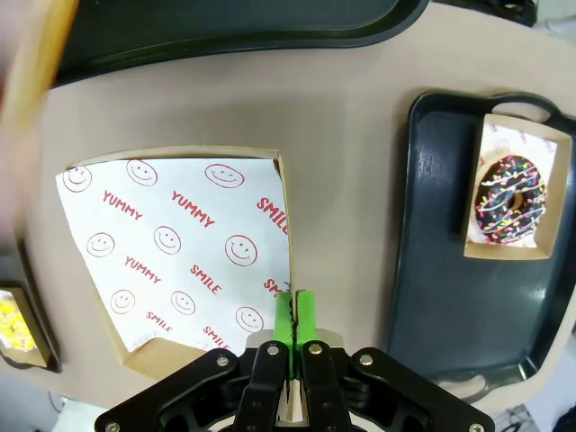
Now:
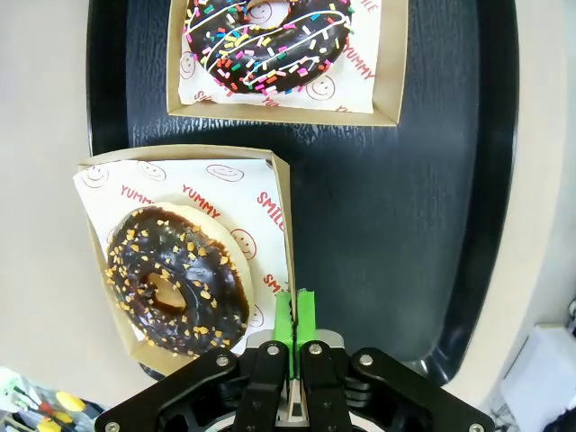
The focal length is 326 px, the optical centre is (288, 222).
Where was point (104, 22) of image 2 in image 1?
[409, 178]
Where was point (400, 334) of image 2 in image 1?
[514, 349]
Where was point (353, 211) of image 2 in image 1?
[510, 289]
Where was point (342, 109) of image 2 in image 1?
[525, 246]
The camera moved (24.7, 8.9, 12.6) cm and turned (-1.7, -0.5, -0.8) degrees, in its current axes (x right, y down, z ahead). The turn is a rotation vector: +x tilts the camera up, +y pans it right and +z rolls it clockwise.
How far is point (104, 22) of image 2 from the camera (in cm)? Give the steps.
Match in image 1: (409, 178)
Lens distortion: too large to triangulate
Estimated depth ≈ 16.9 cm
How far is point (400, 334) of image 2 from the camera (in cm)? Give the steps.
Match in image 1: (514, 349)
Lens distortion: too large to triangulate
Estimated depth ≈ 26.0 cm
